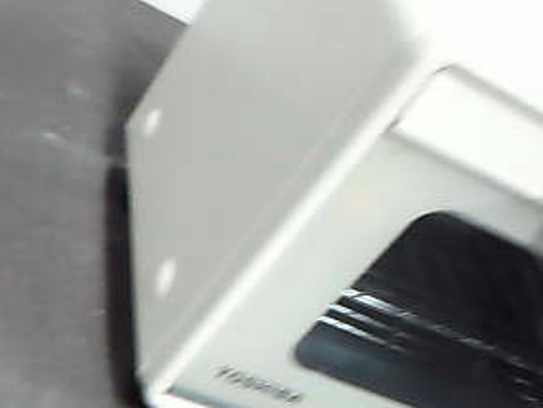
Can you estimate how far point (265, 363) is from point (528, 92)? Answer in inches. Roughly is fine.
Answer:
5 in
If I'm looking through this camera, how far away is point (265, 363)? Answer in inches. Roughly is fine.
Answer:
13 in
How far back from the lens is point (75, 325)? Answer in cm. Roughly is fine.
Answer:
39 cm
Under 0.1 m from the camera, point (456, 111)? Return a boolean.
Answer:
False
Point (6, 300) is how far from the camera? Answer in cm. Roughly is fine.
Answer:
38 cm
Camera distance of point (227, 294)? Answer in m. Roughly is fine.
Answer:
0.32 m
